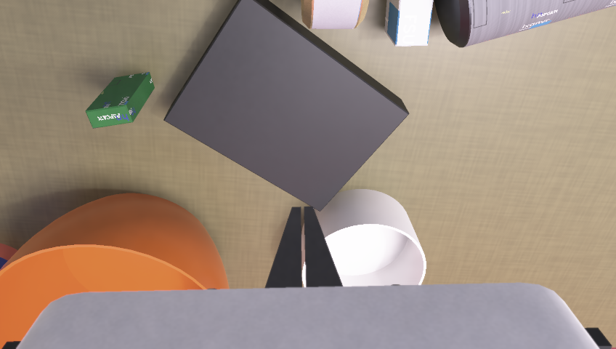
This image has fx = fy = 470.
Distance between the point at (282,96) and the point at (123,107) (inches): 4.1 inches
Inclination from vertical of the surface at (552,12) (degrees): 54°
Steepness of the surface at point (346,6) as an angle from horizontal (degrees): 32°
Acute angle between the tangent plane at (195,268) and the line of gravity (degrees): 2°
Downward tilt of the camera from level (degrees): 58°
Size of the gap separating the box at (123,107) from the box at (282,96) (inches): 0.6 inches
